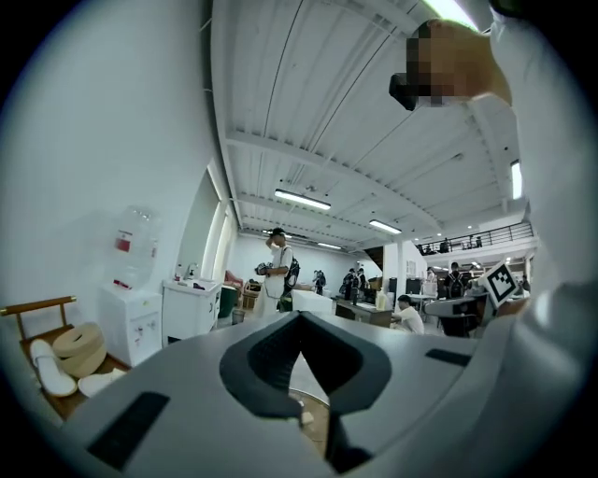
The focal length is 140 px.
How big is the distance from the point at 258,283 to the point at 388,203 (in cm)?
421.3

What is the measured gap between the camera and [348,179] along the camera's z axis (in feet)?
7.425

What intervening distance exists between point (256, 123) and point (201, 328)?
2.660 meters

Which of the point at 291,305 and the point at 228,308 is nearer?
the point at 291,305

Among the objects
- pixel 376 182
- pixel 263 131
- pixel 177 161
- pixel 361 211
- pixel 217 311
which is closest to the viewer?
pixel 177 161

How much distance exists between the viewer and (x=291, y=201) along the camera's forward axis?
369.9 centimetres

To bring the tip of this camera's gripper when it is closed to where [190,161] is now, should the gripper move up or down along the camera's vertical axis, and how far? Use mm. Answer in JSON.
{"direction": "up", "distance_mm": 981}

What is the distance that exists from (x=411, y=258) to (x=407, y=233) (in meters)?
1.158

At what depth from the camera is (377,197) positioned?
9.392ft

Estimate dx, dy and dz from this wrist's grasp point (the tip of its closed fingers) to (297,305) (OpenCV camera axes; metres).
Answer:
(0.018, 1.719, 3.560)

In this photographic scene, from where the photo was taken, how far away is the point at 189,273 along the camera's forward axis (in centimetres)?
174.7

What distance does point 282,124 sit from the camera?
5.248 ft

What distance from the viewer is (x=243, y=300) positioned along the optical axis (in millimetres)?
3726

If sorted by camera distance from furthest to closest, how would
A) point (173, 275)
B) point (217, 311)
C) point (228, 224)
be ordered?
point (228, 224) > point (217, 311) > point (173, 275)

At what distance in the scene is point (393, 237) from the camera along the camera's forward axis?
14.667 ft

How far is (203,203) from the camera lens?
232.5 centimetres

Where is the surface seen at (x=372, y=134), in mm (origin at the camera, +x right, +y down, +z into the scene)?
(1020, -1438, 1507)

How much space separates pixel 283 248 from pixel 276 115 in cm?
180.8

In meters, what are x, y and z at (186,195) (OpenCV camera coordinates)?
(-1.333, -0.554, 1.415)

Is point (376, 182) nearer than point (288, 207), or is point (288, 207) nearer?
point (376, 182)

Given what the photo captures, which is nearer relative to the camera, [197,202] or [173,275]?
[173,275]

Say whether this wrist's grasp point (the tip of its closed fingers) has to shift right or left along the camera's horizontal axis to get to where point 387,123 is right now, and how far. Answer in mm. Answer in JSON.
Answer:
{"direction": "right", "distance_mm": 1122}

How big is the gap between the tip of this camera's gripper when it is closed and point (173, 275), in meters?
1.961

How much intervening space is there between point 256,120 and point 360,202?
2.775 m

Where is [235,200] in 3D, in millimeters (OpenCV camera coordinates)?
(-1638, -1108, 3570)

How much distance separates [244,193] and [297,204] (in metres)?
1.504

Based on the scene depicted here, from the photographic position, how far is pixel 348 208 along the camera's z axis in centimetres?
365.6
